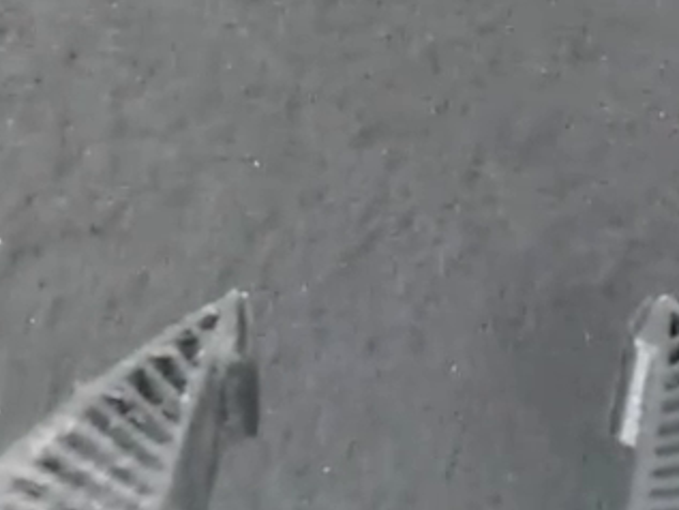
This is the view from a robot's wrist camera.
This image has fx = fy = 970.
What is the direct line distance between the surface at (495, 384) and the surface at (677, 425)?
Roughly 8 cm.
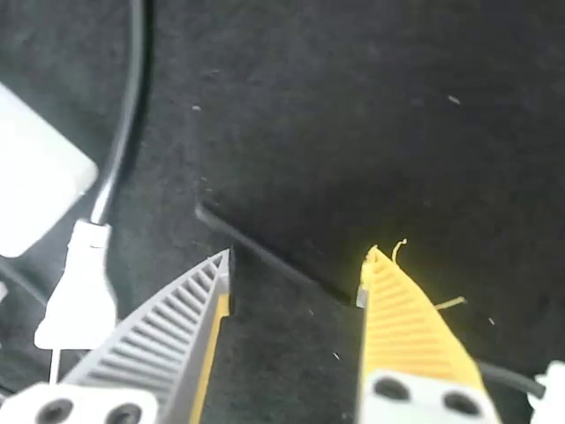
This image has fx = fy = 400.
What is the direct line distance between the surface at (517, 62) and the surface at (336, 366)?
Roughly 11 cm.
